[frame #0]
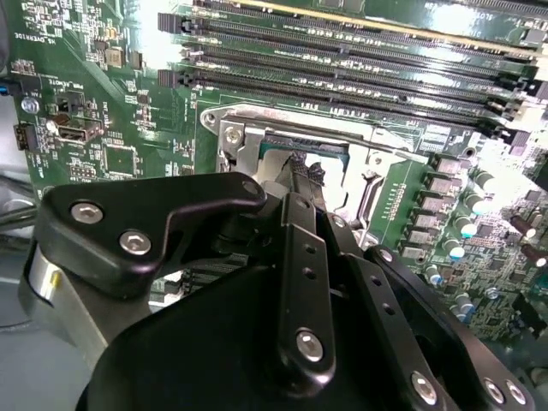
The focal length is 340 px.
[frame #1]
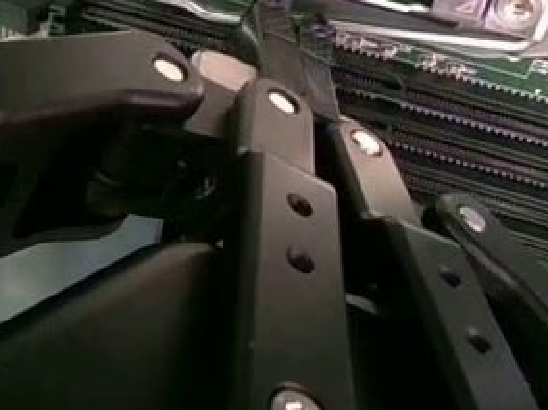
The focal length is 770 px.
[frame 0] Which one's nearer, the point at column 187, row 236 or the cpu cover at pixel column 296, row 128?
The point at column 187, row 236

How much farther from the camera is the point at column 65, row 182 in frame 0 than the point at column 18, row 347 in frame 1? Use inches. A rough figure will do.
5 inches

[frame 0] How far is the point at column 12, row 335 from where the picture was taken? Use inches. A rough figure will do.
7 inches

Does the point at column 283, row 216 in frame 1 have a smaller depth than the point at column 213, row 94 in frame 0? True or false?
True

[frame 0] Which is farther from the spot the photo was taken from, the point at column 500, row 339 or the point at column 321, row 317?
The point at column 500, row 339

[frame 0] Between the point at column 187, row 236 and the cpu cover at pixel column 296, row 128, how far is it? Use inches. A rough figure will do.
3 inches

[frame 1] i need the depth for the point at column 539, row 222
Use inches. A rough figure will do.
7 inches

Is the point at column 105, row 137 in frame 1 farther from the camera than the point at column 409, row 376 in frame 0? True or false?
True

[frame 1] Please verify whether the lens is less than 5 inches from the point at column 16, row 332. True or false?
True

